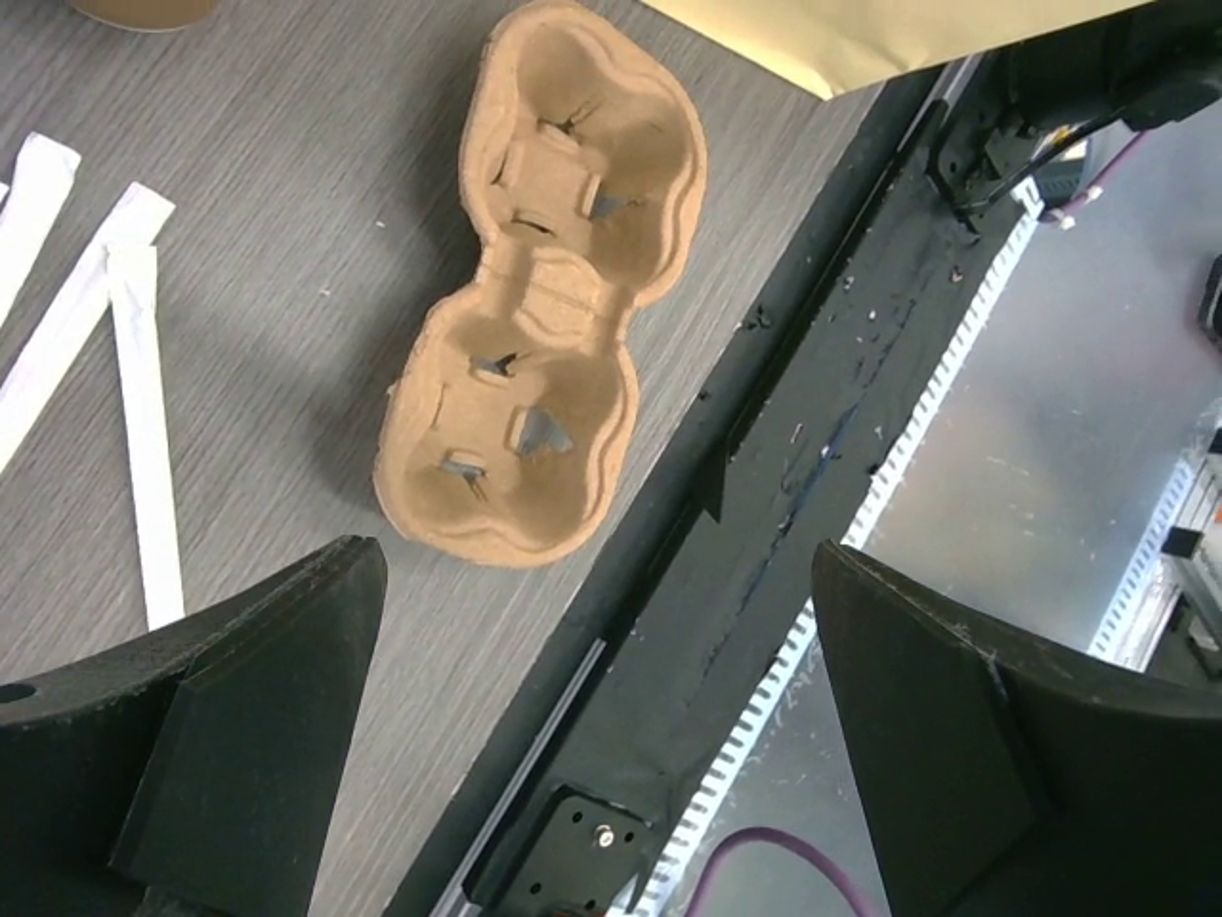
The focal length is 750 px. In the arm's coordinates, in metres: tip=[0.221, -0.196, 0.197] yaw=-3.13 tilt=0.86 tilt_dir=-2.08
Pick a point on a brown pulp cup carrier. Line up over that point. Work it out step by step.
Brown pulp cup carrier: pixel (583, 163)
Where the gripper would land: (404, 459)
Offset right in the image ~ 0.093 m
Offset up in the image ~ 0.119 m
Image right, in the arm's axes = (cos(yaw), sin(yaw)) = (cos(-3.13), sin(-3.13)) = (-1.000, -0.012)
Image up, in the arm's axes = (-sin(yaw), cos(yaw)) = (0.012, -1.000)
Move = offset right * image right + offset up * image up = 0.093 * (-1.000, -0.012) + 0.119 * (0.012, -1.000) = (-0.092, -0.120) m
Goal = tip + move = (0.221, -0.196) + (-0.092, -0.120) = (0.129, -0.316) m
Length of the move = sqrt((-0.092)**2 + (-0.120)**2) = 0.151 m
Already lined up (within 0.02 m)? 0.151 >= 0.02, so no
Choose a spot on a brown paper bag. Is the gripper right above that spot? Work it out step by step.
Brown paper bag: pixel (829, 46)
Where the gripper would land: (404, 459)
Offset right in the image ~ 0.207 m
Offset up in the image ~ 0.179 m
Image right, in the arm's axes = (cos(yaw), sin(yaw)) = (cos(-3.13), sin(-3.13)) = (-1.000, -0.012)
Image up, in the arm's axes = (-sin(yaw), cos(yaw)) = (0.012, -1.000)
Move = offset right * image right + offset up * image up = 0.207 * (-1.000, -0.012) + 0.179 * (0.012, -1.000) = (-0.205, -0.181) m
Goal = tip + move = (0.221, -0.196) + (-0.205, -0.181) = (0.016, -0.377) m
Length of the move = sqrt((-0.205)**2 + (-0.181)**2) = 0.273 m
Lined up (within 0.02 m)? 0.273 >= 0.02, so no
